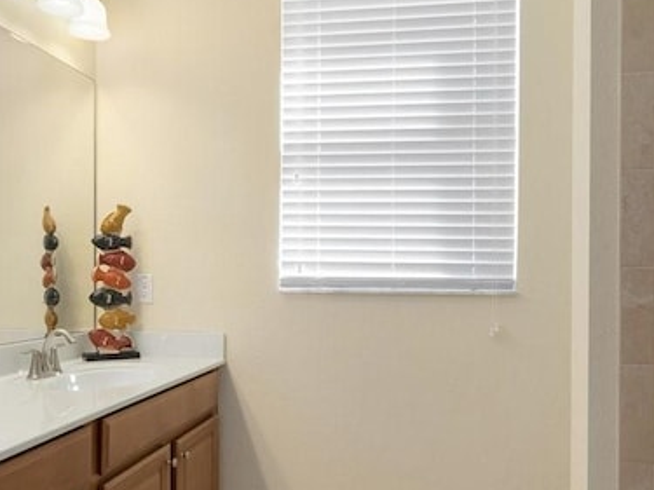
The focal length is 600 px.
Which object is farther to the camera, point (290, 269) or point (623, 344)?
point (290, 269)

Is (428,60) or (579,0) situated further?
(428,60)

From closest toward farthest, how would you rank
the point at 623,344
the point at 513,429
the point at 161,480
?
the point at 623,344
the point at 161,480
the point at 513,429

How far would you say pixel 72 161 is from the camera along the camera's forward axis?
2276mm

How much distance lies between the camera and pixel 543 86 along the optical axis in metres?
2.14

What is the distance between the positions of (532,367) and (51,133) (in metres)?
1.92

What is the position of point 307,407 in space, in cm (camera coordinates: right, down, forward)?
(-7, 62, 228)

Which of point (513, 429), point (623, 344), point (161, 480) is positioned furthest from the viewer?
point (513, 429)

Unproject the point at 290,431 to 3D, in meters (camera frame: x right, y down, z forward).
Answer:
(-0.14, 0.71, 2.29)

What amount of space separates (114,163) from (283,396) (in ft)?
3.77

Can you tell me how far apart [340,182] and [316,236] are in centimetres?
22

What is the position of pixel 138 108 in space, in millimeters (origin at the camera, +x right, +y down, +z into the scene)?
(-757, -546, 2418)

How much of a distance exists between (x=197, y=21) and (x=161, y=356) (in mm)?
1320

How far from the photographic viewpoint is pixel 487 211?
7.15ft

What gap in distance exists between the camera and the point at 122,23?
243cm

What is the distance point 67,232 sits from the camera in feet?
7.38

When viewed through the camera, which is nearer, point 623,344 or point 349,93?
point 623,344

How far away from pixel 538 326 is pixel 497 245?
1.06 ft

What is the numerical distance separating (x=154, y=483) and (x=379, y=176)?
4.21 ft

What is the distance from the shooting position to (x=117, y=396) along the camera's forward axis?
161cm

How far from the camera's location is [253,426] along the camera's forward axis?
2306 millimetres

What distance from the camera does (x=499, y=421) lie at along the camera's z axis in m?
2.17

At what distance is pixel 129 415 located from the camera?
1.62 metres
